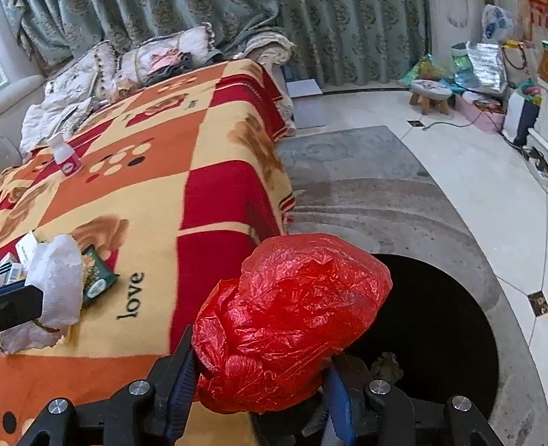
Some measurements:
Query: Work out which of the surface at (297, 417) and the black bin near (437, 326) is closer to the camera.
Result: black bin near (437, 326)
Query: Work out which of the surface at (350, 395) and the surface at (346, 297) is closer to the camera.
Result: surface at (350, 395)
Query: Work out which of the surface at (310, 417) and the red plastic bag near (289, 321) is closer to the camera.
Result: red plastic bag near (289, 321)
Query: Work out which of the surface at (195, 217) and the surface at (306, 34) is closer to the camera.
Result: surface at (195, 217)
Query: What's the camera's distance to the surface at (281, 334), in centimetres? No need to be exact. Just the number.
Result: 8
